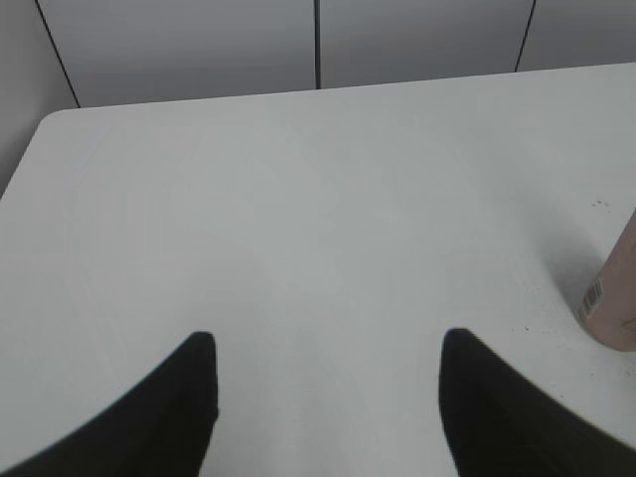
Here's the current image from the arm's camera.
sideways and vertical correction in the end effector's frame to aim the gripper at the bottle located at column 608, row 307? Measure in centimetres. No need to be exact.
right by 20cm, then down by 10cm
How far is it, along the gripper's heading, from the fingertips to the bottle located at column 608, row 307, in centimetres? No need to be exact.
20cm
